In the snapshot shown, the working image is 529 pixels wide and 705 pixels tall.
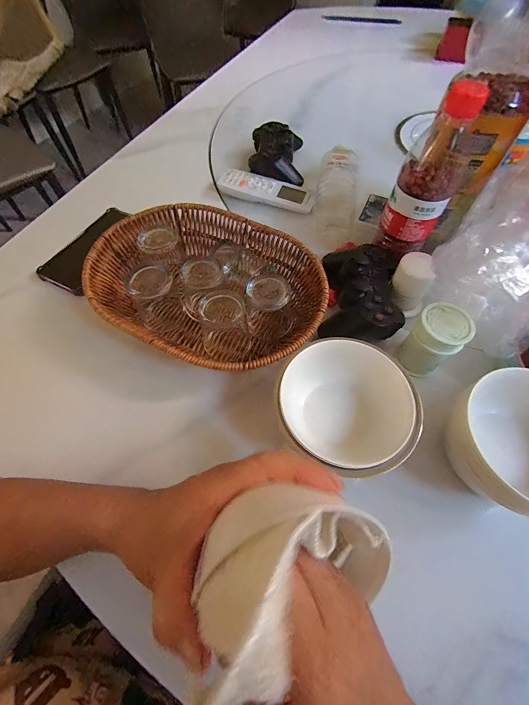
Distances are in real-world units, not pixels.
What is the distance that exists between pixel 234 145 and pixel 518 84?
47.2 cm

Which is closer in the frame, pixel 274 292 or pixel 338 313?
pixel 274 292

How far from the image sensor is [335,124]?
26.28 inches

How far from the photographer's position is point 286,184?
518 mm

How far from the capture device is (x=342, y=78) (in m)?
0.760

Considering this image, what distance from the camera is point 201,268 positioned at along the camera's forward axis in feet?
1.132

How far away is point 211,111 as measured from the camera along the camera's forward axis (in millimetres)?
692

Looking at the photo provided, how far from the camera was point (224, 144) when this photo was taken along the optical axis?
620 mm

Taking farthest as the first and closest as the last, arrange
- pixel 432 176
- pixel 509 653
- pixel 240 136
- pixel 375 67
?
1. pixel 375 67
2. pixel 240 136
3. pixel 432 176
4. pixel 509 653

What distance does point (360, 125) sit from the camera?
2.206ft

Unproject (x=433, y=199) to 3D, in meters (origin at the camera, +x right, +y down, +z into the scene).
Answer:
(0.184, -0.166, 0.337)

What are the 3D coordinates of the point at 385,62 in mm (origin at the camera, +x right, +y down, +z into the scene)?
(317, -759, 811)

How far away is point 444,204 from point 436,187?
0.091ft

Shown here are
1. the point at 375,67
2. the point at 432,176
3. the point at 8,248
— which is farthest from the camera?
the point at 375,67

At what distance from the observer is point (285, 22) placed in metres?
1.034

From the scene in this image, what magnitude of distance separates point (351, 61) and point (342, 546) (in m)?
1.095

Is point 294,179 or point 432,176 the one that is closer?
point 432,176

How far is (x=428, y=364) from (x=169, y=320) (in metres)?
0.303

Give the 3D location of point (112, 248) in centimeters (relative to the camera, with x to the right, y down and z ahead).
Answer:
(-18.5, -12.6, 37.8)

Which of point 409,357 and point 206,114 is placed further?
point 206,114

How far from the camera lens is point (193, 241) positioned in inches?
16.77

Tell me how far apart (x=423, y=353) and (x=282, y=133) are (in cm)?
45.3

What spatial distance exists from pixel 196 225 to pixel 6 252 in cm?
30.3
